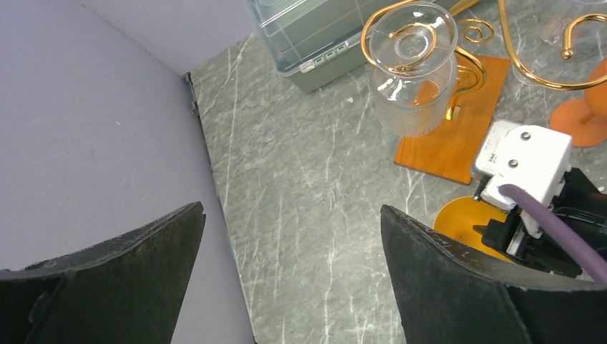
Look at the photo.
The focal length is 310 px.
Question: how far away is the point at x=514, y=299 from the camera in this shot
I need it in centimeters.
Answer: Roughly 5.5 centimetres

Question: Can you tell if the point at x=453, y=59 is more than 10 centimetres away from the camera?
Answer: Yes

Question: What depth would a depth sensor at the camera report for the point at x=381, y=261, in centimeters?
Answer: Roughly 51.0 centimetres

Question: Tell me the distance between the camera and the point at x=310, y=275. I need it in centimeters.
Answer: Roughly 54.8 centimetres

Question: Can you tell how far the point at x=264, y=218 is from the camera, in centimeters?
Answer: Roughly 60.2 centimetres

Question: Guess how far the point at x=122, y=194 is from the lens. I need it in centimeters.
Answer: Roughly 45.8 centimetres

